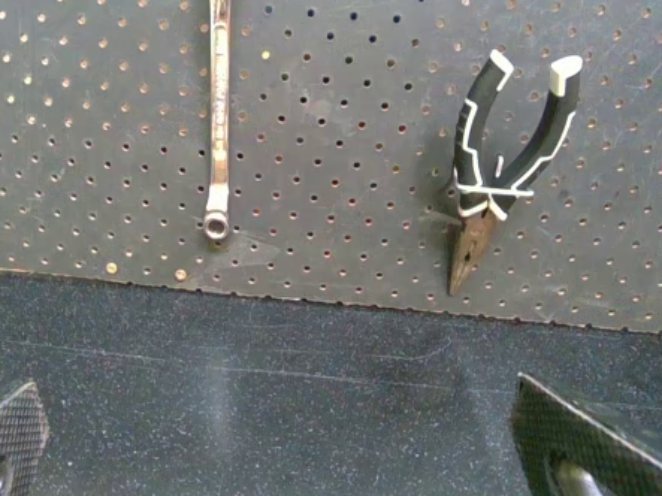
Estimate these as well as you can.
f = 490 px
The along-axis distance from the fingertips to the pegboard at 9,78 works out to 24.7 centimeters.
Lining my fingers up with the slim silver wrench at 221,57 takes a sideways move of 4.3 centimeters left.
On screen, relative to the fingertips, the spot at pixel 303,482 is lower.
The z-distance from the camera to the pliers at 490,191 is 28.4 centimeters.
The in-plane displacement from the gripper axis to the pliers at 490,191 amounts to 11.9 centimeters right and 3.4 centimeters down.
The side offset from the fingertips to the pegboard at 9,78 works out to 18.6 centimeters left.
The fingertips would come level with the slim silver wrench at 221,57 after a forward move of 23.7 centimeters.
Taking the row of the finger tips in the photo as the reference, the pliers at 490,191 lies above it.
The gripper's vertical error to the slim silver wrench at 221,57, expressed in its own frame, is 3.5 centimeters up.
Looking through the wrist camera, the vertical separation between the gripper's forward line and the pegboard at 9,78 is 2.0 centimeters up.
